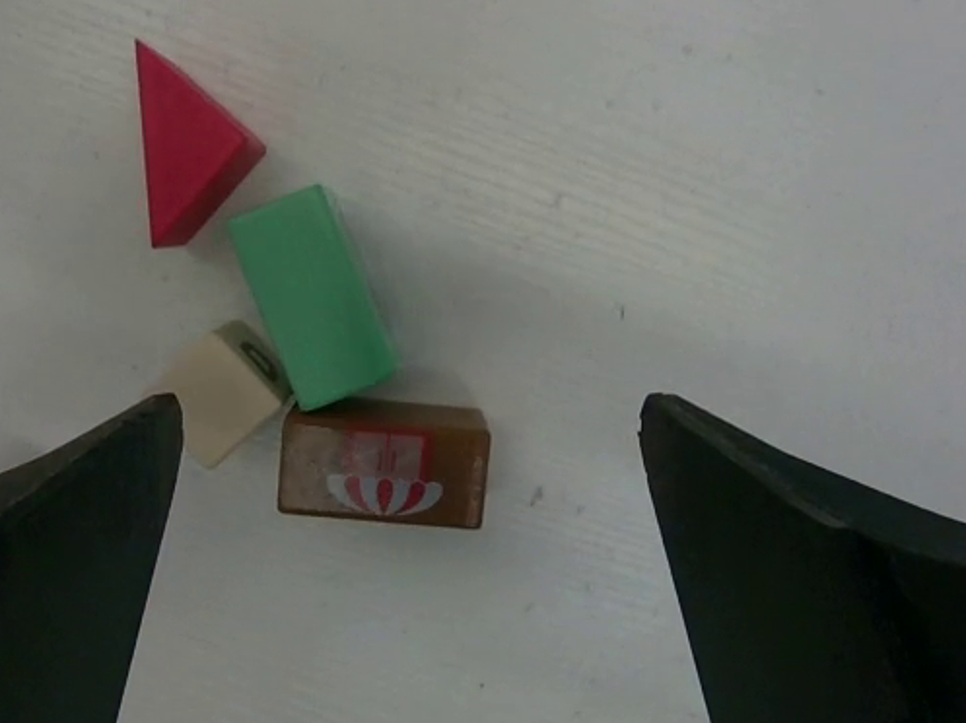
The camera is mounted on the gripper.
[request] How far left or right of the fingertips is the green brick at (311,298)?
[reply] 2.9 cm to the left
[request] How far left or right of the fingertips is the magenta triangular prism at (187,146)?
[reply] 6.2 cm to the left
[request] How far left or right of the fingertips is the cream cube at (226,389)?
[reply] 5.3 cm to the left
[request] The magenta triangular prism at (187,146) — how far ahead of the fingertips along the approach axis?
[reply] approx. 8.3 cm
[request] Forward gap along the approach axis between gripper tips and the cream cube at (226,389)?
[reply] approx. 3.6 cm
